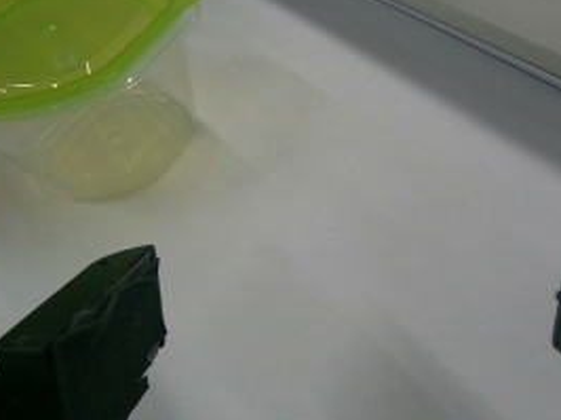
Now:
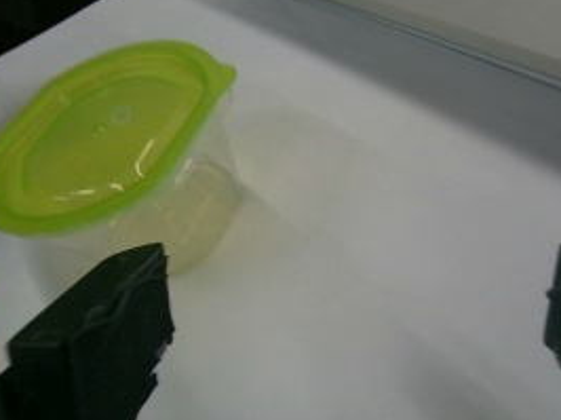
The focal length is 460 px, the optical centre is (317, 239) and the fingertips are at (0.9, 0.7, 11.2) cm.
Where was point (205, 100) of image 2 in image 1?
[169, 10]
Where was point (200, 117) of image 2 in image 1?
[162, 25]
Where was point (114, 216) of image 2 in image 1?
[53, 110]
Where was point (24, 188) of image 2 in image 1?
out of view
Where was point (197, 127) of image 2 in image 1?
[157, 35]
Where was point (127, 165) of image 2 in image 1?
[74, 66]
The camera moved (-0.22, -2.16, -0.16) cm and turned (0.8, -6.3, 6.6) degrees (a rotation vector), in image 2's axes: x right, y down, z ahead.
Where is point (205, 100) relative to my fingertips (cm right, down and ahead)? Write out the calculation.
Match in image 1: (169, 10)
Lens distortion: small
Without the rotation = (169, 10) rotated by (-0.8, 6.3, -6.6) degrees = (200, 40)
Parallax in y = 40 - 100 = -60 px
Pixels from centre = 40 - 239 = -199 px
Depth = (focal length * move down - pixels from centre * move ahead) / parallax = (460 * (-2.16) - (-199) * (-0.16)) / (-60) = (-993.6 - 31.84) / (-60) = -1025.44 / (-60) = 17.1 cm
Right of the camera = (x - centre x) * depth / focal length = (205 - 317) * 17.1 / 460 = -4.2 cm
Down from the camera = (y - centre y) * depth / focal length = (100 - 239) * 17.1 / 460 = -5.2 cm
From the fingertips = (right, down, depth) - fingertips = (-4.2, -5.2, 17.1) - (0.9, 0.7, 11.2) = (-5.1, -5.9, 5.9) cm
Between the fingers? no
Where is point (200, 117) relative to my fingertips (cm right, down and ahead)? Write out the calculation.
Match in image 1: (162, 25)
Lens distortion: small
Without the rotation = (162, 25) rotated by (-0.8, 6.3, -6.6) degrees = (195, 55)
Parallax in y = 55 - 117 = -62 px
Pixels from centre = 55 - 239 = -184 px
Depth = (focal length * move down - pixels from centre * move ahead) / parallax = (460 * (-2.16) - (-184) * (-0.16)) / (-62) = (-993.6 - 29.44) / (-62) = -1023.04 / (-62) = 16.5 cm
Right of the camera = (x - centre x) * depth / focal length = (200 - 317) * 16.5 / 460 = -4.2 cm
Down from the camera = (y - centre y) * depth / focal length = (117 - 239) * 16.5 / 460 = -4.4 cm
From the fingertips = (right, down, depth) - fingertips = (-4.2, -4.4, 16.5) - (0.9, 0.7, 11.2) = (-5.1, -5.1, 5.3) cm
Between the fingers? no
